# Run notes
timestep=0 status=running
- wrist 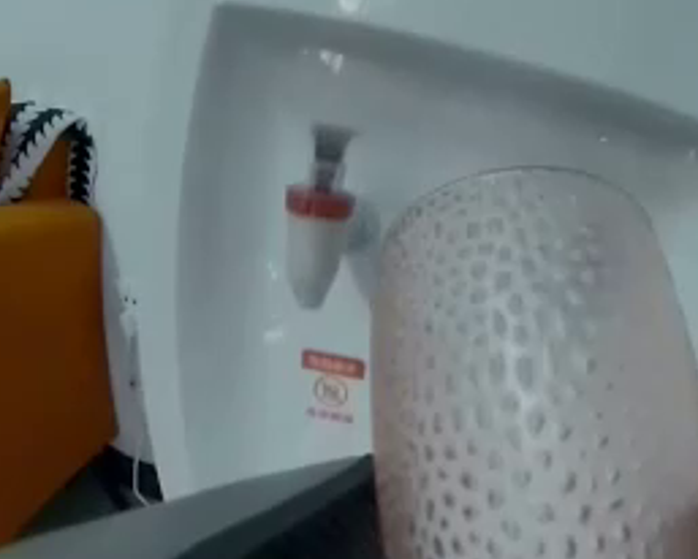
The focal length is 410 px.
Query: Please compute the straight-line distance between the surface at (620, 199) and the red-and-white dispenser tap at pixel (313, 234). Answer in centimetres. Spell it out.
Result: Eleven centimetres
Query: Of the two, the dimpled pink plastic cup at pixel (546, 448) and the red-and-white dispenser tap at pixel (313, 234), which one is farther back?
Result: The red-and-white dispenser tap
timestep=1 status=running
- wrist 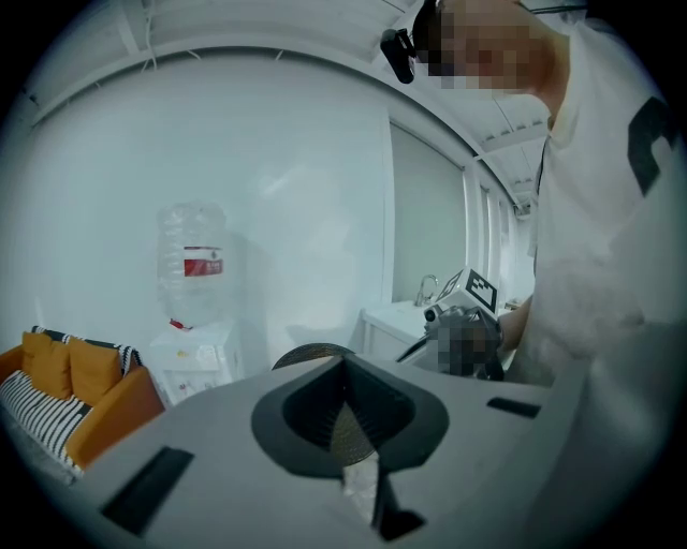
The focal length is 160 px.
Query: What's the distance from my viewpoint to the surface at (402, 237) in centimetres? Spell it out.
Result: One hundred thirty-six centimetres
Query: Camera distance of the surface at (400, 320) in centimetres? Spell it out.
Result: Ninety centimetres
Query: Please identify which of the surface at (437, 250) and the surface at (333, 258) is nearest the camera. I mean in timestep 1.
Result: The surface at (333, 258)
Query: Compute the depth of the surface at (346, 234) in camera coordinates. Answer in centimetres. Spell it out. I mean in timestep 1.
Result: Ninety-seven centimetres
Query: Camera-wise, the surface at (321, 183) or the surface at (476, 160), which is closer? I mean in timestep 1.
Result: The surface at (321, 183)
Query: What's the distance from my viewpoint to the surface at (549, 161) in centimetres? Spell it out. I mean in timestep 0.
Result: Fifteen centimetres
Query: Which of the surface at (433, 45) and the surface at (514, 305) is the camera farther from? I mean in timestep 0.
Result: The surface at (433, 45)
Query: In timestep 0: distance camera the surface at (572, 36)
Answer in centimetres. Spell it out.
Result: Twelve centimetres
